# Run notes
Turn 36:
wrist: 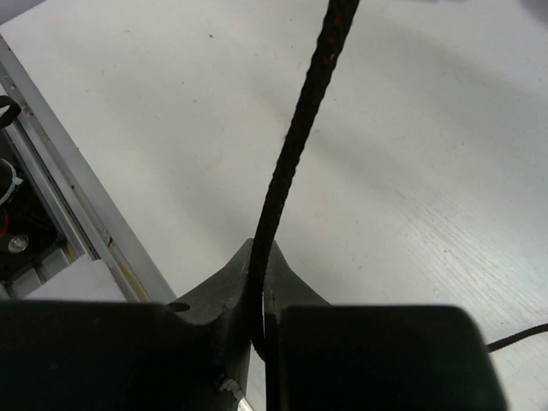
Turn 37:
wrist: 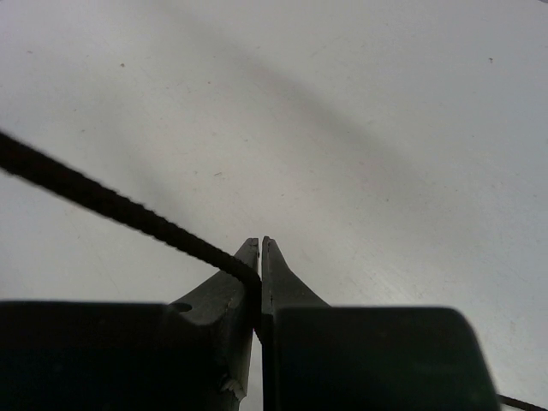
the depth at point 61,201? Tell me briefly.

0.270 m, roughly.

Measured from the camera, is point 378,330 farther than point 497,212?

no

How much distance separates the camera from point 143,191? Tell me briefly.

About 0.274 m from the camera.

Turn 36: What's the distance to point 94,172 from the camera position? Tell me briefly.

It's roughly 0.353 m from the lens.

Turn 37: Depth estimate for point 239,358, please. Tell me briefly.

Depth: 0.072 m.

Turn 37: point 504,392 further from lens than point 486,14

no

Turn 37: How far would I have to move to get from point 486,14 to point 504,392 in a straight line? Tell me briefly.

About 0.445 m apart.

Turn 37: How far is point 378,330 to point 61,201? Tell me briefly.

It comes to 0.302 m.

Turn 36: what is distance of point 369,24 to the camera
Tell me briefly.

It's 0.394 m away.

